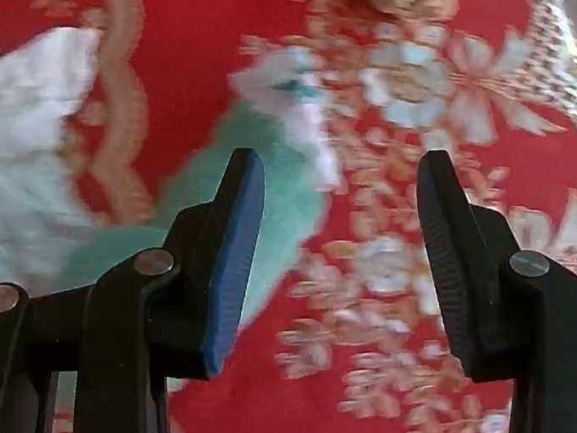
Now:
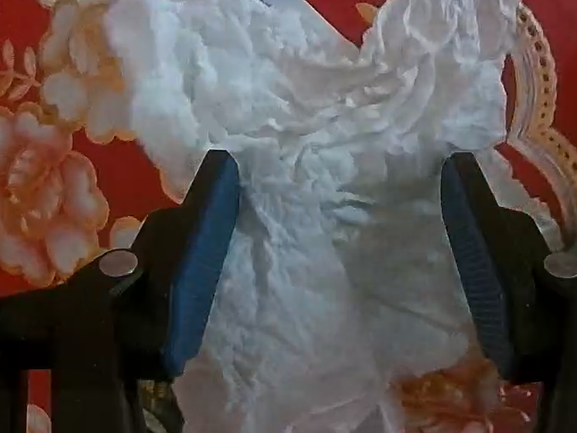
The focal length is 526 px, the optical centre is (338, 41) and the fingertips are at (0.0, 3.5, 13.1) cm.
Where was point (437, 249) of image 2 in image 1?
out of view
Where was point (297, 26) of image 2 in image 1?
out of view
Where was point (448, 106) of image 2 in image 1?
[28, 116]
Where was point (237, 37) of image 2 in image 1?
out of view
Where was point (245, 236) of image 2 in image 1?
out of view
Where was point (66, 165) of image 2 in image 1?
out of view
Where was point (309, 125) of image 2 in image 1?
out of view
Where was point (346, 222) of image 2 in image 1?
out of view
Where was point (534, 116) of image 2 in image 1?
[117, 155]
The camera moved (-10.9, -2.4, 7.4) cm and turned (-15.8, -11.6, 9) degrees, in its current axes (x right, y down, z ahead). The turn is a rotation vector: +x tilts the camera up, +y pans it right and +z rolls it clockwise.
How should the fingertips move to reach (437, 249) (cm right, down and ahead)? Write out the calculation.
In image 1: out of view, so can't triangulate
Depth: about 12.1 cm
Right of the camera: about 2.4 cm
Down from the camera: about 5.1 cm
Offset = (right, down, depth) - fingertips = (2.4, 5.1, 12.1) - (0.0, 3.5, 13.1) = (2.4, 1.6, -1.0) cm
Between the fingers? maybe
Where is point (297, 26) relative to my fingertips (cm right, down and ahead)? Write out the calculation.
In image 1: out of view, so can't triangulate
Depth: about 13.9 cm
Right of the camera = (x - centre x) * depth / focal length = (297 - 338) * 13.9 / 526 = -1.1 cm
Down from the camera = (y - centre y) * depth / focal length = (26 - 41) * 13.9 / 526 = -0.4 cm
Offset = (right, down, depth) - fingertips = (-1.1, -0.4, 13.9) - (0.0, 3.5, 13.1) = (-1.1, -3.9, 0.8) cm
Between the fingers? no
